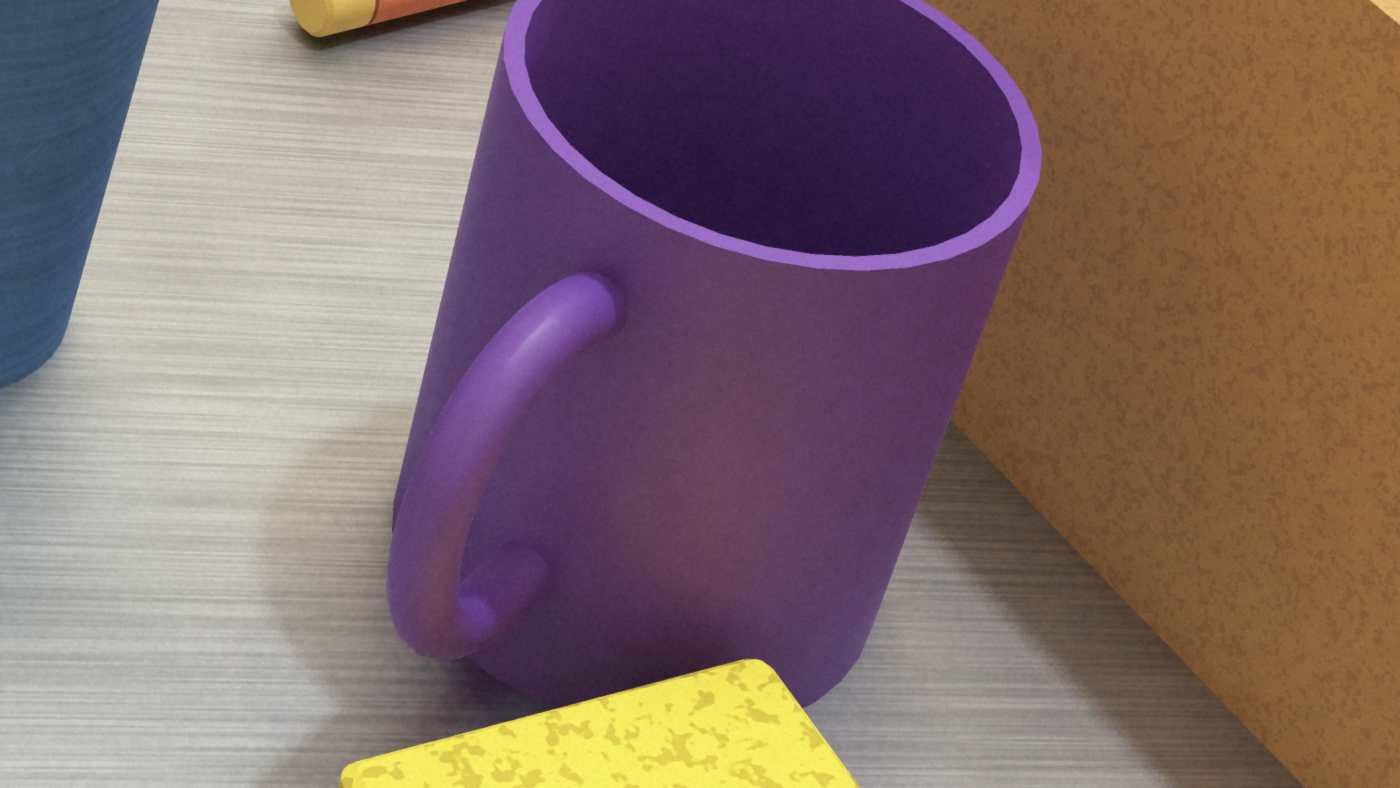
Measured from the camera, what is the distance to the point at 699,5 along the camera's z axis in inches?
19.96

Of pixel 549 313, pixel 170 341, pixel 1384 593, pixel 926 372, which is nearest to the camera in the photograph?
pixel 549 313

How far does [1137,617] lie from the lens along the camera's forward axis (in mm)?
549

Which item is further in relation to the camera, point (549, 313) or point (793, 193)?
point (793, 193)

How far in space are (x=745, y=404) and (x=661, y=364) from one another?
0.013m

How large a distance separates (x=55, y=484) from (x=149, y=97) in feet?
0.342

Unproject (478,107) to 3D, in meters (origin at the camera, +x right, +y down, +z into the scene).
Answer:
(-0.041, -0.053, 0.614)

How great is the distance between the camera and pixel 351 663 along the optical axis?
0.499 meters

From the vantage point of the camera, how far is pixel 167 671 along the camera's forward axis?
48.9cm

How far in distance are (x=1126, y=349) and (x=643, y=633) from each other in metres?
0.100

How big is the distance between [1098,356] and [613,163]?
0.086 m

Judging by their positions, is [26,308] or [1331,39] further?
[26,308]

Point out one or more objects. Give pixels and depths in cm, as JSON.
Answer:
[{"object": "mug", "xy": [698, 349], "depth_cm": 45.5}]

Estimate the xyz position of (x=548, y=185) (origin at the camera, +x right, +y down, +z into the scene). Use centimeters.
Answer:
(-2.1, -2.9, 45.4)

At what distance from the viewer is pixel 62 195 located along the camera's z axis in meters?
0.502

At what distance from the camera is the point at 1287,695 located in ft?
1.723

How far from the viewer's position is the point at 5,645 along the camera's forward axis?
19.11 inches

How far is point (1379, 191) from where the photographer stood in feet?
1.589
